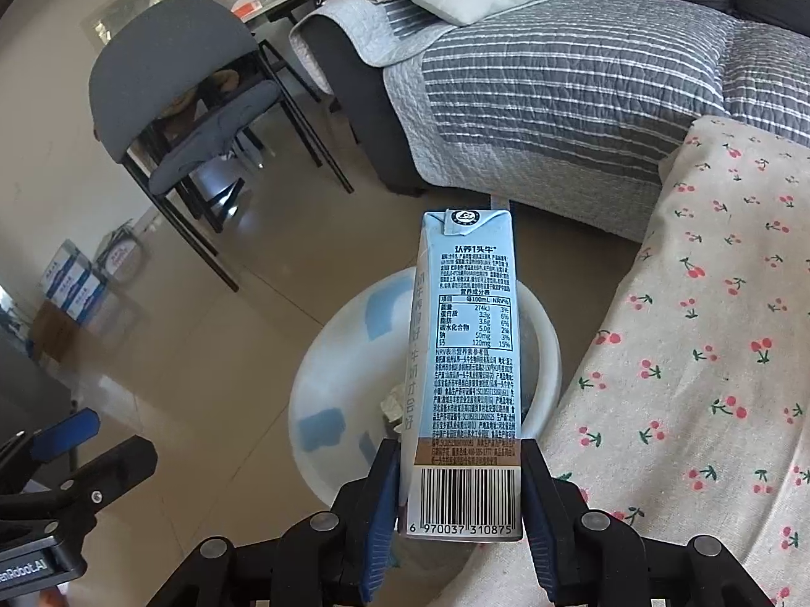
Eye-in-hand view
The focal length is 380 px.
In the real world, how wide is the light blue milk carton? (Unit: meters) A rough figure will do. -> Approximately 0.03 metres
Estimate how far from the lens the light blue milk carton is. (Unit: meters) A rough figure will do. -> Approximately 0.10 metres
